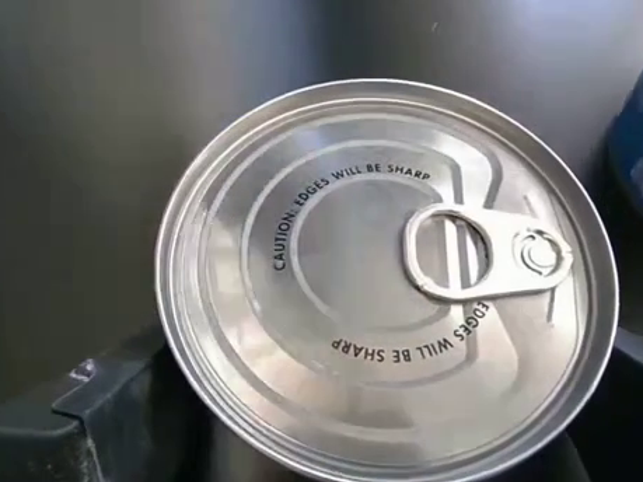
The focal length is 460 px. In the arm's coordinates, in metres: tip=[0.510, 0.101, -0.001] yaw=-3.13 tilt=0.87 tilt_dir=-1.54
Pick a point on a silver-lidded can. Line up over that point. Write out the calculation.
Silver-lidded can: pixel (387, 287)
Where the gripper would land: (388, 330)
Gap right in the picture ≈ -0.002 m
Gap up in the picture ≈ -0.003 m
Picture right, in the arm's axes = (cos(yaw), sin(yaw)) = (cos(-3.13), sin(-3.13)) = (-1.000, -0.012)
Picture up, in the arm's axes = (-sin(yaw), cos(yaw)) = (0.012, -1.000)
Move = gap right · picture right + gap up · picture up = -0.002 · (-1.000, -0.012) + (-0.003) · (0.012, -1.000) = (0.002, 0.003) m
New position = tip + move = (0.510, 0.101) + (0.002, 0.003) = (0.512, 0.104) m
Length of the move = √(0.002² + 0.003²) = 0.004 m
Lined up before moving (within 0.02 m)? 0.004 < 0.02, so yes
